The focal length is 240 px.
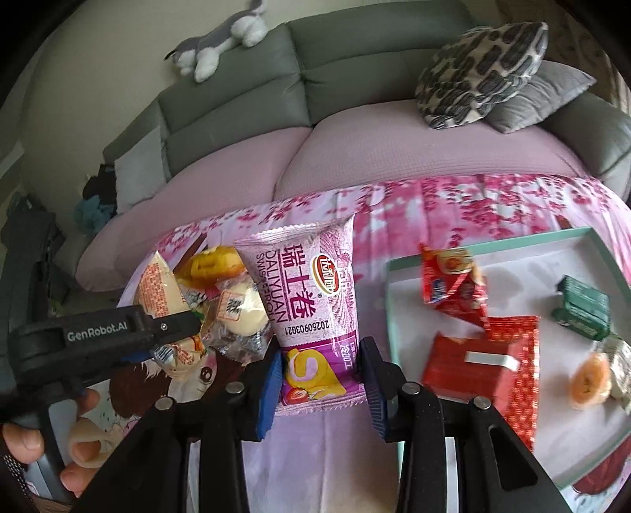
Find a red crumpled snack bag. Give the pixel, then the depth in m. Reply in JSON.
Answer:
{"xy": [454, 284], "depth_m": 0.155}

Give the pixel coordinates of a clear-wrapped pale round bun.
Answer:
[245,312]

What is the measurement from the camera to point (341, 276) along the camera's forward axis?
10.7 centimetres

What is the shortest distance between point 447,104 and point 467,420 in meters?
0.56

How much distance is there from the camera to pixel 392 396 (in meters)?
0.07

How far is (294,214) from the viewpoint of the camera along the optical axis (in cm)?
35.8

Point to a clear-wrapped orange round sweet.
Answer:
(592, 381)

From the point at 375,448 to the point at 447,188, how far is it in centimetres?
33.2

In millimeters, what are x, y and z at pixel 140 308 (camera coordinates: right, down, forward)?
(-90, 15, 97)

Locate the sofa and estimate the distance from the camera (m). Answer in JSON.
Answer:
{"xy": [237, 99], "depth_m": 0.780}

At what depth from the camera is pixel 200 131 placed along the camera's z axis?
0.86 meters

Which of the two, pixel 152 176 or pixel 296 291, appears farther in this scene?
pixel 152 176

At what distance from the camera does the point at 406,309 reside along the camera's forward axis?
21.1 cm

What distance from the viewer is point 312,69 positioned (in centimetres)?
68.3

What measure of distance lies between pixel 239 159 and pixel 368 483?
0.83 m

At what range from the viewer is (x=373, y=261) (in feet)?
0.85

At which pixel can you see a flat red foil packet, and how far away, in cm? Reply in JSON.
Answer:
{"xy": [493, 359], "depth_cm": 12.6}

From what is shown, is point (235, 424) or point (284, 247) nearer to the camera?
point (235, 424)

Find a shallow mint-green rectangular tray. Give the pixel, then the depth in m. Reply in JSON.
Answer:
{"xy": [493, 246], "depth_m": 0.191}

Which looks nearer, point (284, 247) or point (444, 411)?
point (444, 411)

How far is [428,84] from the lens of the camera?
403 millimetres

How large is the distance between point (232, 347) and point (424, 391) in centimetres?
19.7

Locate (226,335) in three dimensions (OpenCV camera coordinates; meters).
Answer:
(-0.091, 0.056, 0.221)
